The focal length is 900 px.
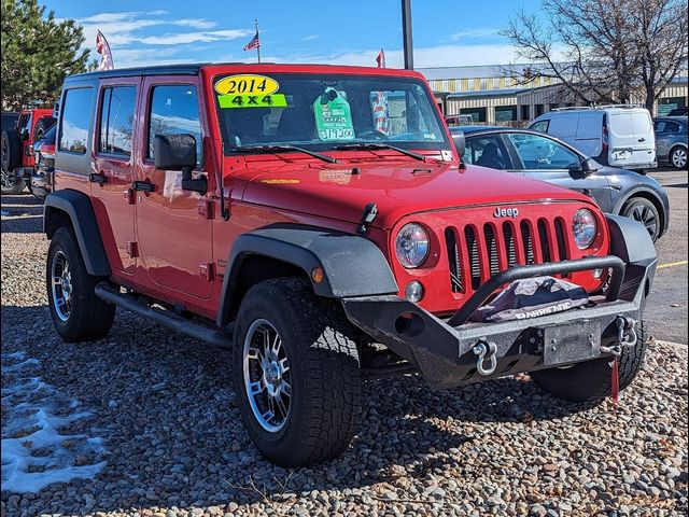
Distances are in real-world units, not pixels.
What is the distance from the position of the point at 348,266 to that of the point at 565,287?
3.49 feet

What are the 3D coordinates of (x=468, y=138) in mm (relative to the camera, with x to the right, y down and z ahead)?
(1375, -1327, 9930)

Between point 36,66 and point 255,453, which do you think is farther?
point 36,66

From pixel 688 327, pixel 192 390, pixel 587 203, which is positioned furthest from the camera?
pixel 688 327

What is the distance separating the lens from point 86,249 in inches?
252

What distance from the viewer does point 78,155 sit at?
22.5 ft

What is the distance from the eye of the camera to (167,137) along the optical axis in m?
4.73

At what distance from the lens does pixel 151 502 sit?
3959 mm

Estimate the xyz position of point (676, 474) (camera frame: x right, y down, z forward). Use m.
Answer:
(1.57, 1.02, 4.24)

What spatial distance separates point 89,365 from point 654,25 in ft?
79.6

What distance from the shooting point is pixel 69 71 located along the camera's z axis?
30625 millimetres

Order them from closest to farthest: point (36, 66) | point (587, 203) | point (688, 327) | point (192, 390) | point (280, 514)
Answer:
point (280, 514), point (587, 203), point (192, 390), point (688, 327), point (36, 66)

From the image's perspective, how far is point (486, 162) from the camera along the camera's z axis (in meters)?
9.90

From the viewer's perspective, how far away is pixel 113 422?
504 cm

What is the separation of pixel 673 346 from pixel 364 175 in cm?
303

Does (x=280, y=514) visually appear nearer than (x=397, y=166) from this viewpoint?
Yes

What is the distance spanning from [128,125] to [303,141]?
4.92 feet

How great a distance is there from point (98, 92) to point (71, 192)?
828 mm

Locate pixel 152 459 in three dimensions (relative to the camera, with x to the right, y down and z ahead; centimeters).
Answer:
(-95, 99, 445)

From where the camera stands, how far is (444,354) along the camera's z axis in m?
3.76

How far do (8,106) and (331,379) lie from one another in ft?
93.7

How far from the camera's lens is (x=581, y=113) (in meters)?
18.1

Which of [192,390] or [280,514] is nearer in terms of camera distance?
[280,514]
